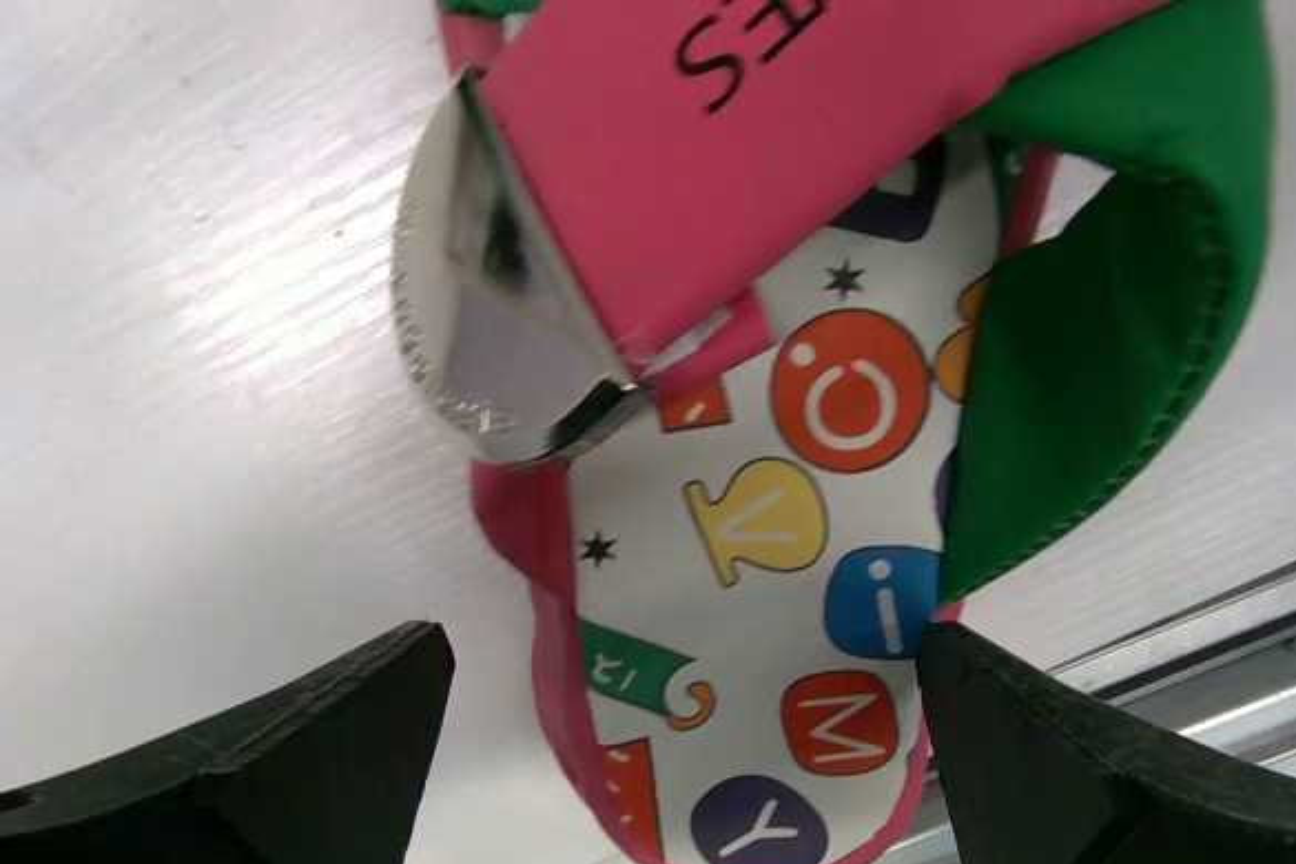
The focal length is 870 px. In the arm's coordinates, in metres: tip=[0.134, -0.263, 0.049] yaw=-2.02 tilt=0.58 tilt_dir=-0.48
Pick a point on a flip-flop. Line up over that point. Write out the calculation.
Flip-flop: pixel (636, 216)
Spot straight below the gripper: (681, 633)
Error right in the picture ≈ -0.003 m
Error up in the picture ≈ 0.065 m
Picture right, in the arm's axes = (cos(yaw), sin(yaw)) = (cos(-2.02), sin(-2.02)) = (-0.434, -0.901)
Picture up, in the arm's axes = (-sin(yaw), cos(yaw)) = (0.901, -0.434)
Move = error right * picture right + error up * picture up = -0.003 * (-0.434, -0.901) + 0.065 * (0.901, -0.434) = (0.060, -0.026) m
New position = tip + move = (0.134, -0.263) + (0.060, -0.026) = (0.194, -0.289) m
Length of the move = sqrt(0.060^2 + (-0.026)^2) = 0.065 m
Lined up already (within 0.02 m)? 0.065 >= 0.02, so no
